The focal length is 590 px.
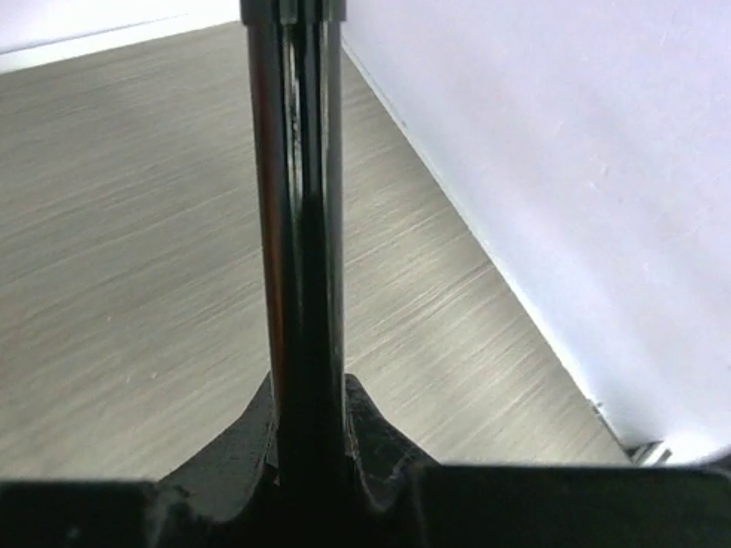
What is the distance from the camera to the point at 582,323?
71.7 cm

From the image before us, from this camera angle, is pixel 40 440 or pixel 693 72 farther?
pixel 693 72

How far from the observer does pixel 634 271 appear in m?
0.645

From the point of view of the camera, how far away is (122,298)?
0.514m

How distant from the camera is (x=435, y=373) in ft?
2.048

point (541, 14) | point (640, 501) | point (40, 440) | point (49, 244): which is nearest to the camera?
point (640, 501)

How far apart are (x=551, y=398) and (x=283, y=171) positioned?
654mm

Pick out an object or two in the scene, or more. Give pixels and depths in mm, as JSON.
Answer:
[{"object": "glossy shaft", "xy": [297, 219], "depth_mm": 88}]

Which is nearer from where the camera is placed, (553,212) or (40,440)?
(40,440)

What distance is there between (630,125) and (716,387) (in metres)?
0.293

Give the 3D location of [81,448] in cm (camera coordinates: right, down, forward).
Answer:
(-23.0, 14.1, 44.9)

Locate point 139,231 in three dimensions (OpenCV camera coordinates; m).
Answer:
(-0.215, -0.040, 0.546)

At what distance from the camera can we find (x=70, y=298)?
0.494 m

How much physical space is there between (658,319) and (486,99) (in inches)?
12.30

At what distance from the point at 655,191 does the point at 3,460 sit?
631mm

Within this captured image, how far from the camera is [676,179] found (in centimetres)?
57.6

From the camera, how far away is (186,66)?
64.8cm

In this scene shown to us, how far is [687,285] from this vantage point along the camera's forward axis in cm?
61.0
